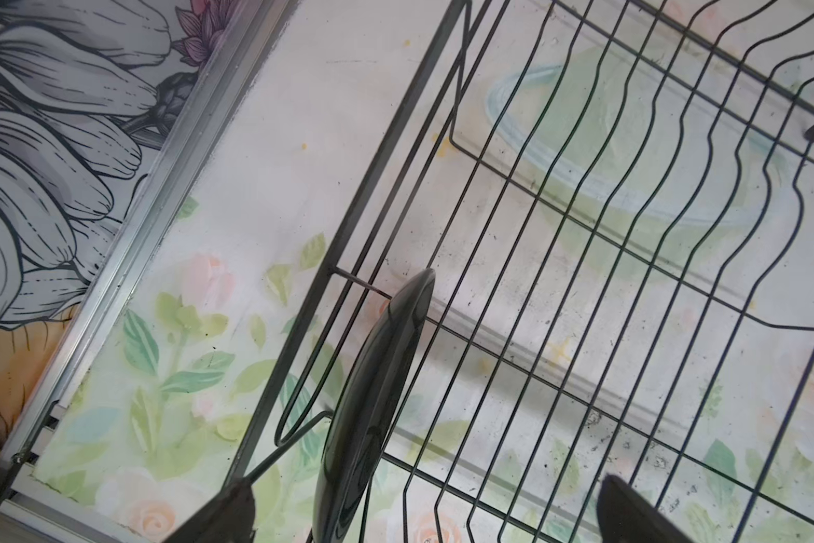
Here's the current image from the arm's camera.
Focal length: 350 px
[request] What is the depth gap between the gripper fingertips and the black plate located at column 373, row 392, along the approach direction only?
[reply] 0.050 m.
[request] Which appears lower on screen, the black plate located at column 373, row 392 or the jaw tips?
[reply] The jaw tips.
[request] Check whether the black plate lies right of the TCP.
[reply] No.
